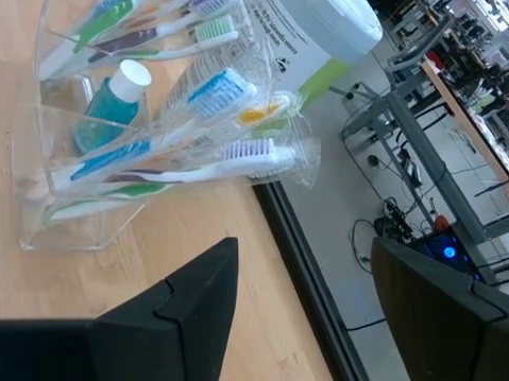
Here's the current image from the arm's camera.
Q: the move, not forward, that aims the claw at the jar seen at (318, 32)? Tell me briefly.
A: Move the gripper 2.1 cm right and 7.7 cm up.
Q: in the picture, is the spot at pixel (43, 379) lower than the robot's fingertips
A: Yes.
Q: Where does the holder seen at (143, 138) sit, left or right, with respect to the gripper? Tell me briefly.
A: Left.
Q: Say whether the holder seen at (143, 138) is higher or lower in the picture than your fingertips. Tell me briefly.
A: In the picture, the holder seen at (143, 138) appears higher than the fingertips.
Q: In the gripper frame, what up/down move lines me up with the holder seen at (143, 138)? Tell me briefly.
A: Move 2.1 cm up.
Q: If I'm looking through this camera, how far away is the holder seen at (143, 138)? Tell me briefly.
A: It's about 16.9 cm away.
